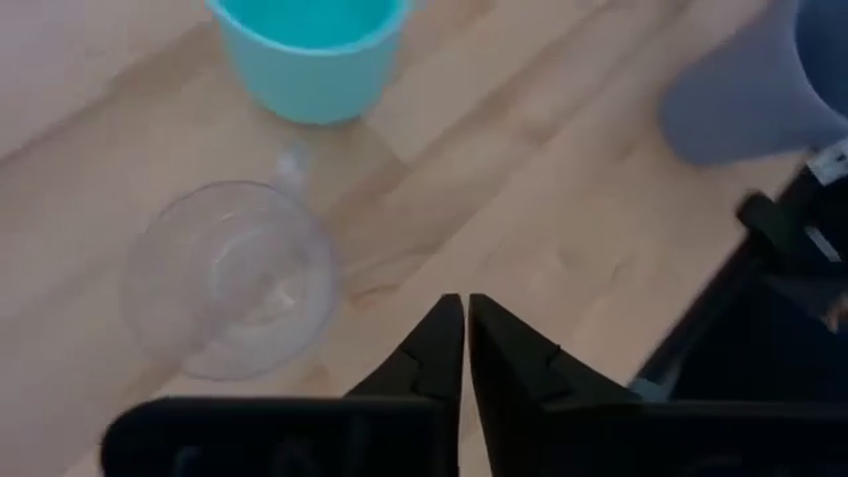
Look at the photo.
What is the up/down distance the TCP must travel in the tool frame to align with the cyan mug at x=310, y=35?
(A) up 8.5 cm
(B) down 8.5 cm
A

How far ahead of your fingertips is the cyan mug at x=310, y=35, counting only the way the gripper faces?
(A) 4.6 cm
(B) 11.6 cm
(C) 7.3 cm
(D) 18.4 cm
D

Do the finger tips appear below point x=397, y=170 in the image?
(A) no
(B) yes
B

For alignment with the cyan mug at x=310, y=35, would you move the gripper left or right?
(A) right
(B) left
B

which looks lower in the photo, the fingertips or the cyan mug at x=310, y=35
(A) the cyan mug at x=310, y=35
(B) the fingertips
B

